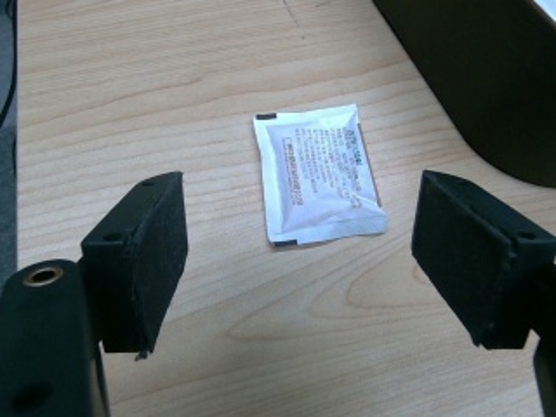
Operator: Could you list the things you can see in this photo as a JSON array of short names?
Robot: ["white packet with printed text", "black gripper fingers", "light wood-grain surface", "dark object with a rounded corner"]
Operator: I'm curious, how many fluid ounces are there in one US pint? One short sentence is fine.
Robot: There are 16 US fluid ounces in one US pint.
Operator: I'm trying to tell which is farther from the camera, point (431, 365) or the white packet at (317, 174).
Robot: The white packet at (317, 174).
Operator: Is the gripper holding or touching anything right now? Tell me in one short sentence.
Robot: No, its fingers are open and not holding anything.
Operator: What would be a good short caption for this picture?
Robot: Small packet between open gripper fingers
